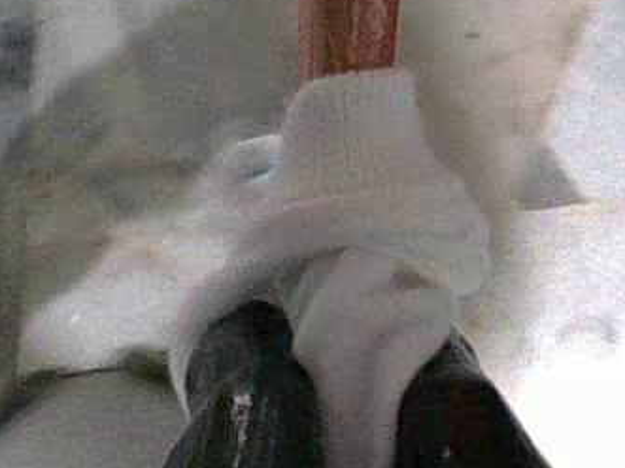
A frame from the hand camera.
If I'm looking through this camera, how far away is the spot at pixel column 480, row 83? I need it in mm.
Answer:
Estimated at 674 millimetres.
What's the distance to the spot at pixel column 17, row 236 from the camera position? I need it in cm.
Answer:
62.4 centimetres, roughly.
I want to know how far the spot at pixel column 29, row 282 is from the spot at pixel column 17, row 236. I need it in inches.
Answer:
Somewhere around 1.5 inches.
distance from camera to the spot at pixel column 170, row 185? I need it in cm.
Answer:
Maybe 63.5 centimetres.
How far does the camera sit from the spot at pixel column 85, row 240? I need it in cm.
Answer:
The depth is 62.8 centimetres.
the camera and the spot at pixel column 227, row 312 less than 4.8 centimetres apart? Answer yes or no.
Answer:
no
